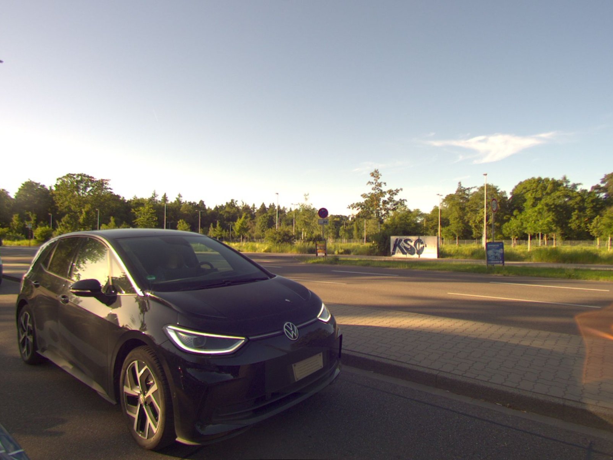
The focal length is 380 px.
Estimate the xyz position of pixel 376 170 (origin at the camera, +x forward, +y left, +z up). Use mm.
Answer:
(29120, -5239, 4378)

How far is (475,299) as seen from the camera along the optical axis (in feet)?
28.7

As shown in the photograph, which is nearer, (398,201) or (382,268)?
(382,268)

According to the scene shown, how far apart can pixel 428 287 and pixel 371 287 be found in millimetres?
1603

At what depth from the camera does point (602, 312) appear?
23.4 feet

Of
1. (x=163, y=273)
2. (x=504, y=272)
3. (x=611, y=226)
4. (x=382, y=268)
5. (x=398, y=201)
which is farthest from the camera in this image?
(x=611, y=226)

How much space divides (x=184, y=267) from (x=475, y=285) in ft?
30.2

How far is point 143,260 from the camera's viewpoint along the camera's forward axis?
458 cm

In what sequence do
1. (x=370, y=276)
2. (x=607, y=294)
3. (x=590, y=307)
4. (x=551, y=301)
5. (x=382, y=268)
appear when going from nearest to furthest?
(x=590, y=307)
(x=551, y=301)
(x=607, y=294)
(x=370, y=276)
(x=382, y=268)

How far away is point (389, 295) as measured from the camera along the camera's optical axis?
30.3 feet

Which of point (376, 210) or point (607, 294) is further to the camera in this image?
point (376, 210)

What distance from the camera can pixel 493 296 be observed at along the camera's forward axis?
9.26 metres

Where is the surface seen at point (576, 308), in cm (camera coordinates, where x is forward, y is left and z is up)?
(764, -520, -147)

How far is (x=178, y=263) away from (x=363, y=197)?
25.6m

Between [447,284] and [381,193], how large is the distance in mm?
18338

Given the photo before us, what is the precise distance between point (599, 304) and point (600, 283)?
18.3 ft

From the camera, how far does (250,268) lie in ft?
13.3

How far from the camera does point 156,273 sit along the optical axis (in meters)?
4.33

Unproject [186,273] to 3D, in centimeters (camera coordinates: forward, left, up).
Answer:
(483, 154, -54)

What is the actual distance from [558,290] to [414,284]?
11.8 ft

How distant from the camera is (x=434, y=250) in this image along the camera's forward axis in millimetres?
24891

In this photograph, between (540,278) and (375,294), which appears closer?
(375,294)

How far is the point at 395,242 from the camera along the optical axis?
86.9ft
